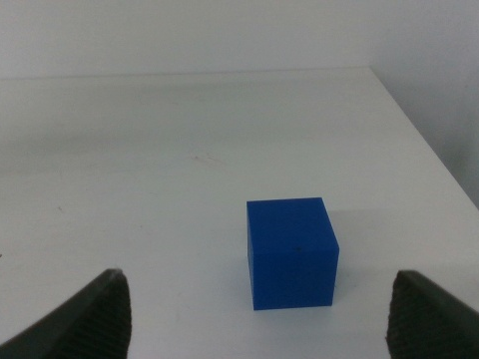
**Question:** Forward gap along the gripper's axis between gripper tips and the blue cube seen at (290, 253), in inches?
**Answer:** Along the tool axis, the blue cube seen at (290, 253) sits beyond the tool tip by 5.1 inches.

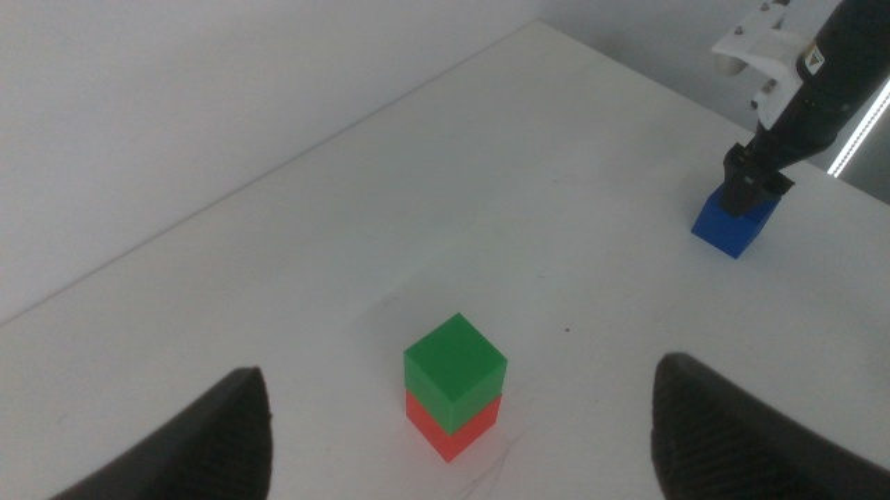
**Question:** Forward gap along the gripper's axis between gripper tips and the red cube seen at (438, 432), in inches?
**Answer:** Along the tool axis, the red cube seen at (438, 432) sits beyond the tool tip by 11.3 inches.

